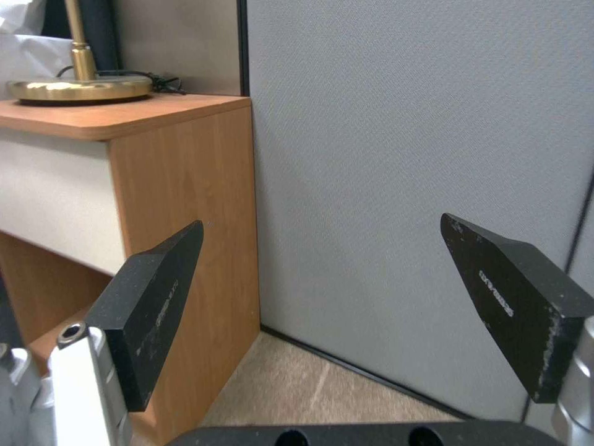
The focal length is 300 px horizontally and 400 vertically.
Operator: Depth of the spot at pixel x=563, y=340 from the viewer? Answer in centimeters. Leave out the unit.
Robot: 7.6
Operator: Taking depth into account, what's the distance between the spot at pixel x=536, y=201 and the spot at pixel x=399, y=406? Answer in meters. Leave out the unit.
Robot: 0.393
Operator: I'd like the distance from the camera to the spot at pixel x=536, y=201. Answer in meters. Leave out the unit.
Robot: 0.465
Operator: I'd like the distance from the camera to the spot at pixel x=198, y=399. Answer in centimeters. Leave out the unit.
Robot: 58.7
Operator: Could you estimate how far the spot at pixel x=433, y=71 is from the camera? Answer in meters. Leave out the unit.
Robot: 0.479
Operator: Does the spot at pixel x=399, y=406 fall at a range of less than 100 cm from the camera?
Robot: yes
